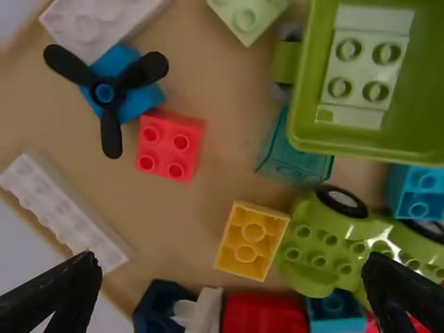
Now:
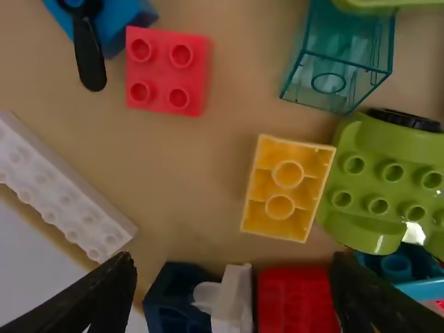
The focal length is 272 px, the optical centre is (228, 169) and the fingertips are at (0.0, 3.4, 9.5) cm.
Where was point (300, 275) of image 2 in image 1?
[260, 302]
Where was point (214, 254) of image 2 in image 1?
[193, 277]
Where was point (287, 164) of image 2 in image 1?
[253, 224]
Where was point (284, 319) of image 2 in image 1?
out of view
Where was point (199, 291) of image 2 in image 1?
[178, 306]
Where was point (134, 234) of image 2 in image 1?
[130, 257]
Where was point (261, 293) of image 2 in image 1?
[228, 313]
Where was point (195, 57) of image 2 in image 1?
[190, 143]
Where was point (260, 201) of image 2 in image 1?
[231, 247]
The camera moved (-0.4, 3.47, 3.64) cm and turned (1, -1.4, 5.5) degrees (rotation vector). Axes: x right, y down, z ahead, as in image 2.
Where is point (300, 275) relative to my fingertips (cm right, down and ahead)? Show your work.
In image 1: (260, 302)
Lens distortion: small
With the camera's turn undone = (260, 302) rotated by (-1, 1.4, -5.5) degrees = (280, 304)
Disparity in y = 304 - 275 = 29 px
Pixels from centre = 304 - 169 = 135 px
Depth = (focal length * move down - pixels from centre * move ahead) / disparity = (272 * 3.47 - 135 * 3.64) / 29 = (943.84 - 491.4) / 29 = 452.44 / 29 = 15.6 cm
Right of the camera = (x - centre x) * depth / focal length = (300 - 228) * 15.6 / 272 = 4.1 cm
Down from the camera = (y - centre y) * depth / focal length = (275 - 169) * 15.6 / 272 = 6.1 cm
Offset = (right, down, depth) - fingertips = (4.1, 6.1, 15.6) - (0.0, 3.4, 9.5) = (4.1, 2.7, 6.1) cm
Would closing now pinch that exact spot? no
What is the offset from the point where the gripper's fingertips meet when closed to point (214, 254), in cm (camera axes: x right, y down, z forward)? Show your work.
In image 1: (193, 277)
Lens distortion: small
With the camera's turn undone = (193, 277) rotated by (-1, 1.4, -5.5) degrees = (210, 285)
Disparity in y = 285 - 254 = 31 px
Pixels from centre = 285 - 169 = 116 px
Depth = (focal length * move down - pixels from centre * move ahead) / disparity = (272 * 3.47 - 116 * 3.64) / 31 = (943.84 - 422.24) / 31 = 521.6 / 31 = 16.8 cm
Right of the camera = (x - centre x) * depth / focal length = (214 - 228) * 16.8 / 272 = -0.9 cm
Down from the camera = (y - centre y) * depth / focal length = (254 - 169) * 16.8 / 272 = 5.2 cm
Offset = (right, down, depth) - fingertips = (-0.9, 5.2, 16.8) - (0.0, 3.4, 9.5) = (-0.9, 1.8, 7.3) cm
Would closing now pinch that exact spot? no
